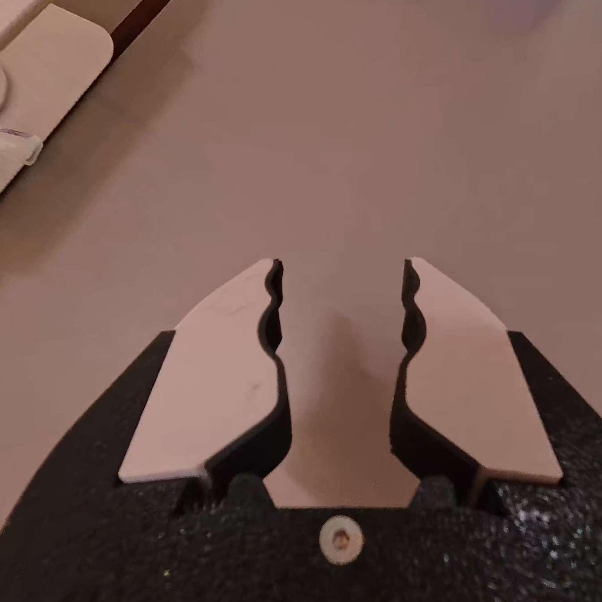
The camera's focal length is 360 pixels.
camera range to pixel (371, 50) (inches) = 12.2
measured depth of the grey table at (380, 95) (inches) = 11.8
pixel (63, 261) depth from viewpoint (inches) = 11.3
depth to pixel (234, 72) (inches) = 12.4
